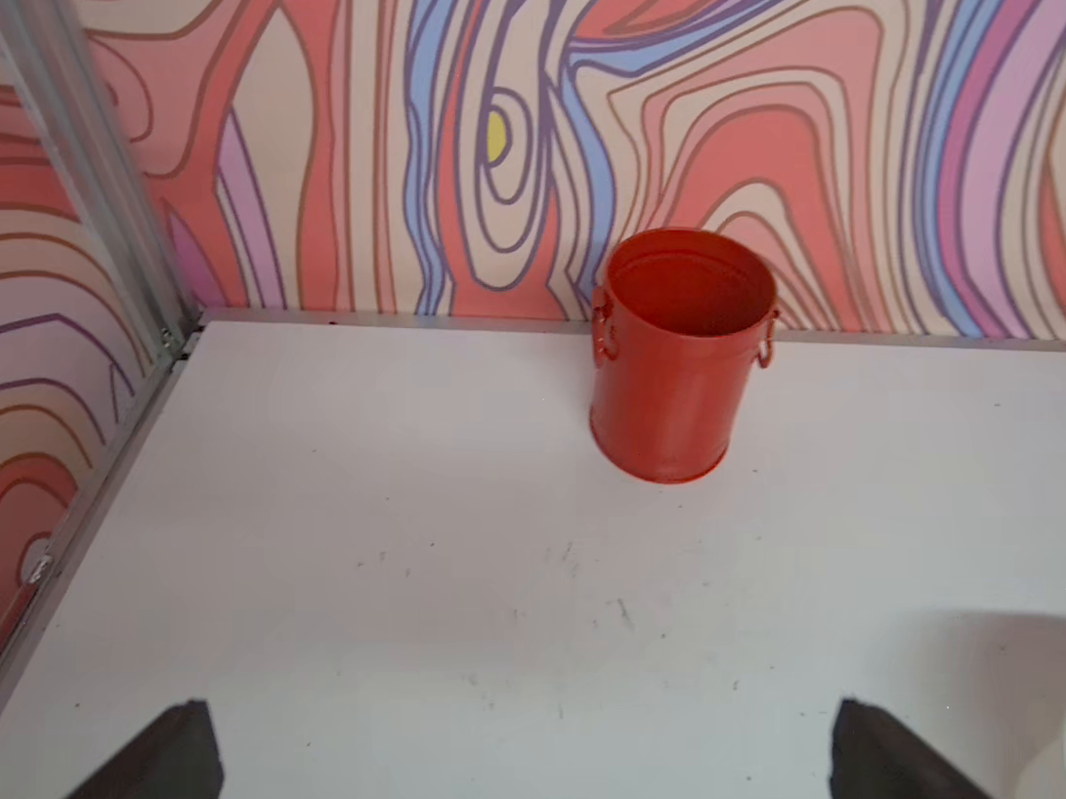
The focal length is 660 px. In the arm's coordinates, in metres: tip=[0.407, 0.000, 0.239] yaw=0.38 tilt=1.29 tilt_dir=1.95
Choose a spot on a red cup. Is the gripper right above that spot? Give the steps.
Red cup: pixel (686, 312)
Going straight down, the gripper lands: below the image
Gap right in the image ≈ 0.108 m
Gap up in the image ≈ 0.295 m
Image right, in the arm's axes = (cos(yaw), sin(yaw)) = (cos(0.38), sin(0.38)) = (0.929, 0.371)
Image up, in the arm's axes = (-sin(yaw), cos(yaw)) = (-0.371, 0.929)
Move = gap right × image right + gap up × image up = 0.108 × (0.929, 0.371) + 0.295 × (-0.371, 0.929) = (-0.009, 0.314) m
Target = tip + move = (0.407, 0.000) + (-0.009, 0.314) = (0.398, 0.314) m
Length of the move = √((-0.009)² + 0.314²) = 0.314 m
Lined up (within 0.02 m)? 0.314 ≥ 0.02, so no
